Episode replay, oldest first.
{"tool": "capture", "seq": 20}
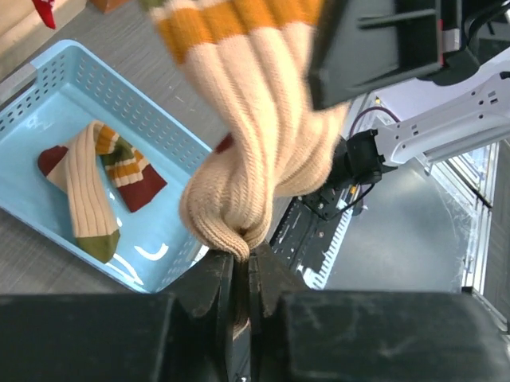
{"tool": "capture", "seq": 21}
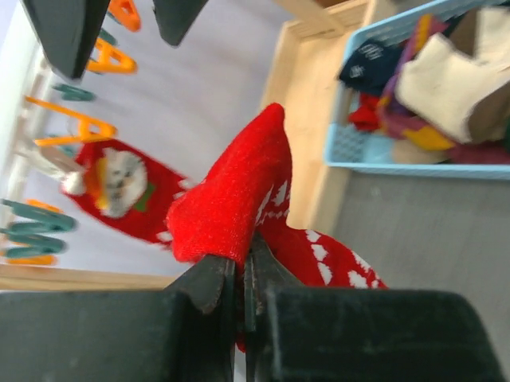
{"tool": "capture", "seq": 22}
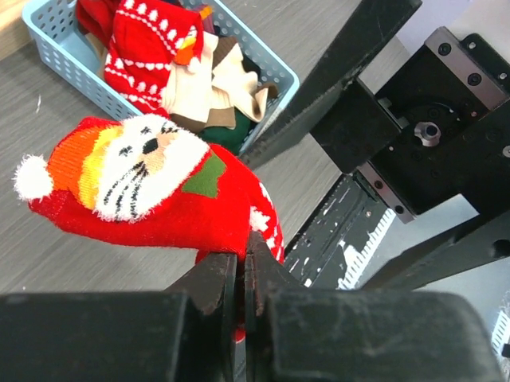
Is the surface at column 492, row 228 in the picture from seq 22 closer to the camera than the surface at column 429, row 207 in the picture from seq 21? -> Yes
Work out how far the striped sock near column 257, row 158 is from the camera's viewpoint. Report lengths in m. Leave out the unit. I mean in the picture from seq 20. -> 0.114
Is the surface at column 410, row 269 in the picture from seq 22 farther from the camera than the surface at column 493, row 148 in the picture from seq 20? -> No
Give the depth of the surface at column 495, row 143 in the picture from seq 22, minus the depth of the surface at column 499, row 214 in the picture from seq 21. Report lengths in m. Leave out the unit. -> -0.232
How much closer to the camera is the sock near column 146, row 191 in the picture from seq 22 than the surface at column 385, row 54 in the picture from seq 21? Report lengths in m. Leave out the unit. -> 0.374
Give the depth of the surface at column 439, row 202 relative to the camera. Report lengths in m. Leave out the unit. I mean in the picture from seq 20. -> 0.906
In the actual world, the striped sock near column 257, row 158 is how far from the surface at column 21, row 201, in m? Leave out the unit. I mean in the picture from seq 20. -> 0.411
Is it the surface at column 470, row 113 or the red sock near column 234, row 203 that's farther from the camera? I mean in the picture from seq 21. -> surface at column 470, row 113
